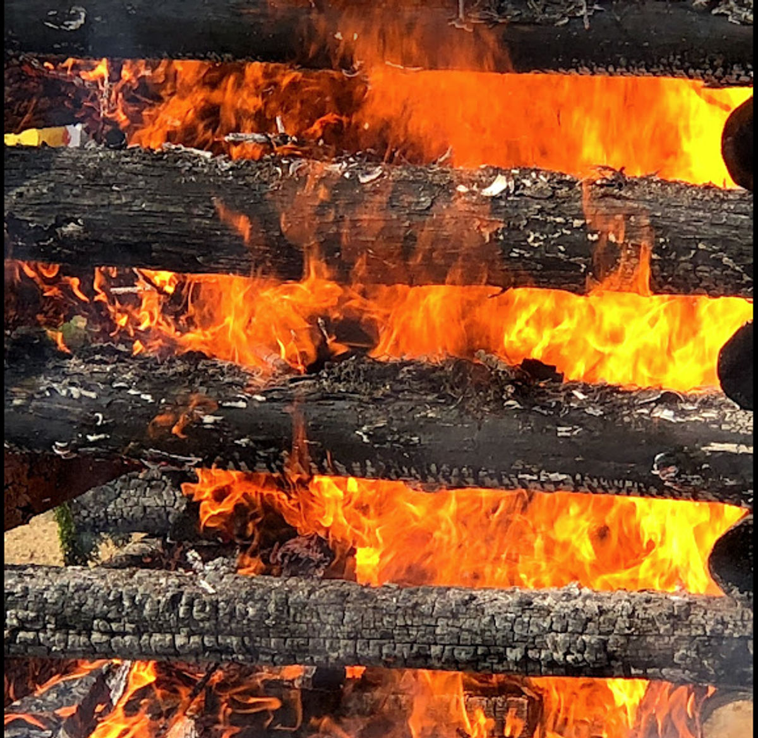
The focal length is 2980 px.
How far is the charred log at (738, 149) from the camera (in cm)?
421.5
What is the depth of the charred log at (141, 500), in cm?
512.6
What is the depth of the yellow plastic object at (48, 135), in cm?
521.5
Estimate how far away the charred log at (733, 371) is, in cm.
420.0
